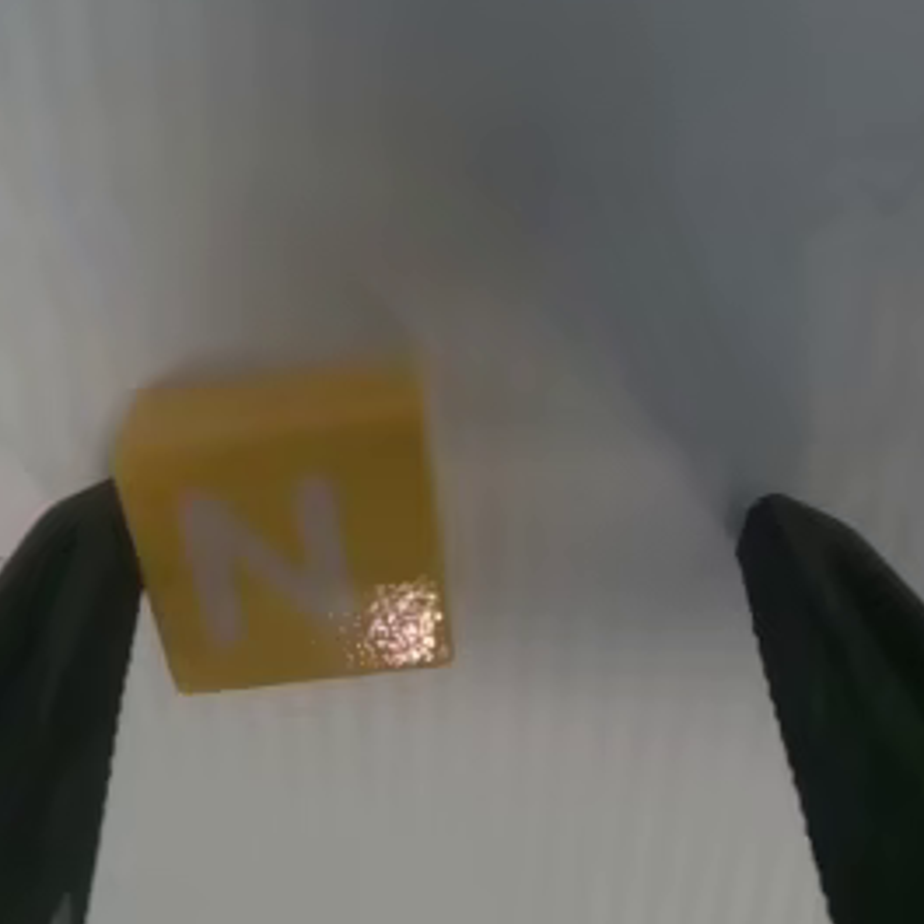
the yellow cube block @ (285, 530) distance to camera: 0.110 metres
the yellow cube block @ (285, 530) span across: 0.029 metres
